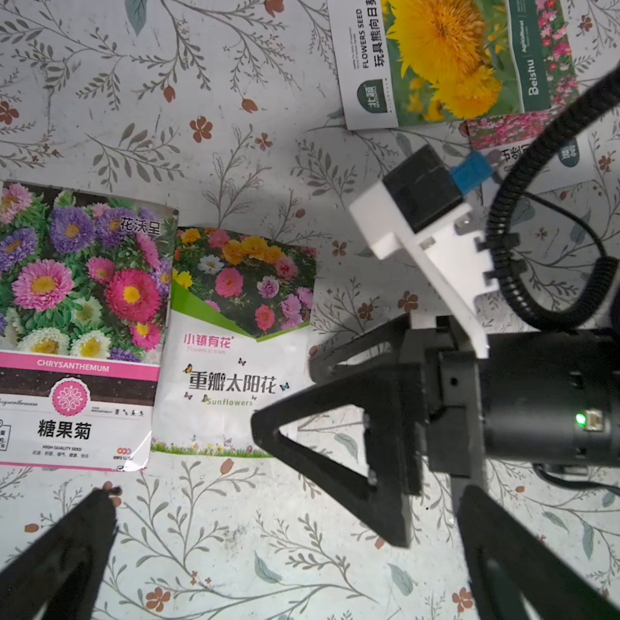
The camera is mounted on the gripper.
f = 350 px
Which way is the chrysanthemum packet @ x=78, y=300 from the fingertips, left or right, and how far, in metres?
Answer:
left by 0.137
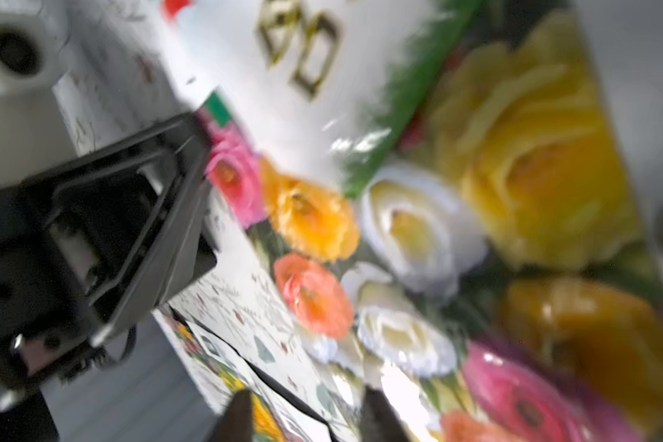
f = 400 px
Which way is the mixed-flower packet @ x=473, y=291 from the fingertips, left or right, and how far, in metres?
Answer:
right by 0.032
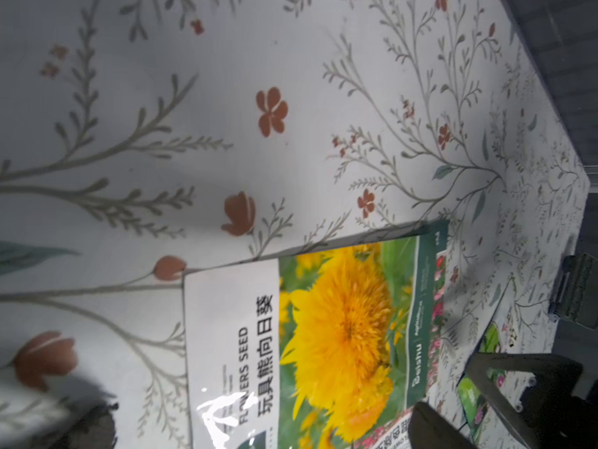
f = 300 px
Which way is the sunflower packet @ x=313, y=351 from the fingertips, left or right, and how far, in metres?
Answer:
right by 0.030
